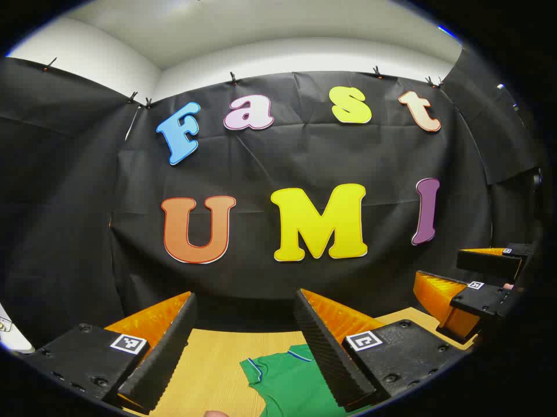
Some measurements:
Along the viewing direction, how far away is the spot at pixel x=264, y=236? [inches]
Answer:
About 22.9 in
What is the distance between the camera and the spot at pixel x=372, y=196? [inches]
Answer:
About 22.7 in
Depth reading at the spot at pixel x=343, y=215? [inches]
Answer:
About 22.6 in
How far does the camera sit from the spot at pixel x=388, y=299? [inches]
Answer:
About 22.1 in
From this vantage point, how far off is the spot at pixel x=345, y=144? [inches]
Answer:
About 23.4 in
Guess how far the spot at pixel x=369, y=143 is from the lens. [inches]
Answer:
About 23.2 in
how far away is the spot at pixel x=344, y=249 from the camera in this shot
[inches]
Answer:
About 22.2 in
